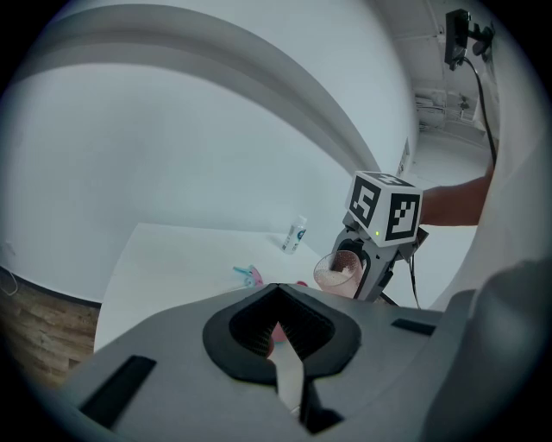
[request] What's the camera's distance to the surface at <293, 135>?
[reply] 0.582 m
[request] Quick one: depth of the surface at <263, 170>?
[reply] 0.589 m
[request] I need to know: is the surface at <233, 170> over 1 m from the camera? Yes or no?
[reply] No
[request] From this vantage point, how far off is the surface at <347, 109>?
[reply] 0.481 m
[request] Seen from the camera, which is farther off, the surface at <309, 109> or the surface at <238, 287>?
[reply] The surface at <309, 109>
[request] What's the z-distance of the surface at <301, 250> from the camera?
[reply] 0.677 m
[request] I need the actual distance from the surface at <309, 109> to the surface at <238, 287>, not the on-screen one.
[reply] 0.845 m
